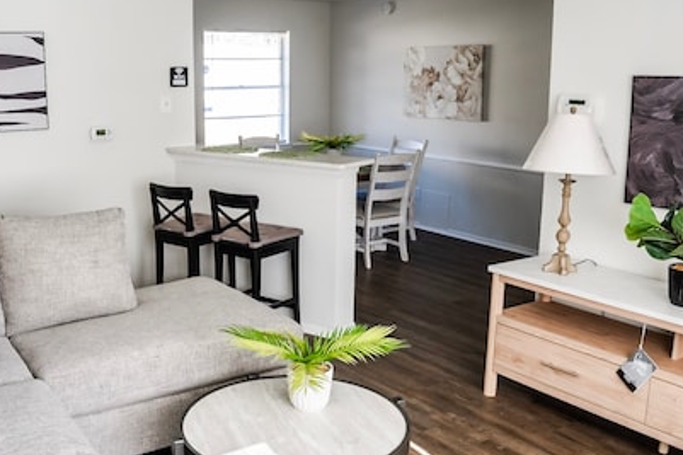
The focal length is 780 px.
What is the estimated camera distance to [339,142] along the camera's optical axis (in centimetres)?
617

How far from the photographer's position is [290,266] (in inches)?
186

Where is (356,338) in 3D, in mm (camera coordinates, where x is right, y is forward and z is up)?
(48, 2565, -362)

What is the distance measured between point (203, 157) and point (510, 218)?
3.20 metres

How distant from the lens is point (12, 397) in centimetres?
256

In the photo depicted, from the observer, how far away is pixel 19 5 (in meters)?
4.36

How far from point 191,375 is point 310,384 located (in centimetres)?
74

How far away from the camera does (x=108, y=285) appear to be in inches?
133

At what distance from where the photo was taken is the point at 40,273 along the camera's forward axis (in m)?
3.22

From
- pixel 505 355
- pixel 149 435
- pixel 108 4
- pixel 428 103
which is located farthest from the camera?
pixel 428 103

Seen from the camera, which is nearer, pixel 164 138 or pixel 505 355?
pixel 505 355

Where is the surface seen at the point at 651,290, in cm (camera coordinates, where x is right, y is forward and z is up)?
(132, 348, -27)

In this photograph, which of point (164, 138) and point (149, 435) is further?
point (164, 138)

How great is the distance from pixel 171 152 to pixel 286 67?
12.4 ft

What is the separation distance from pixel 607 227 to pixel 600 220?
0.05 metres

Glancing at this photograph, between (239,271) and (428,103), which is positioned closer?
(239,271)

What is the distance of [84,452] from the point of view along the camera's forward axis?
7.33 feet

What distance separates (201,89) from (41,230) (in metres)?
4.90

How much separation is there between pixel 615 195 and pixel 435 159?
3917mm

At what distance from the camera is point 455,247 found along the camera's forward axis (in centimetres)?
719

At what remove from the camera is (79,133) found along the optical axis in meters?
4.69

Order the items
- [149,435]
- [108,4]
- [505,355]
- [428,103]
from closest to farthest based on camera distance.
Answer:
[149,435], [505,355], [108,4], [428,103]

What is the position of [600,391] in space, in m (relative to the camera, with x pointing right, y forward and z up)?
(1.09, 3.40, -0.69)
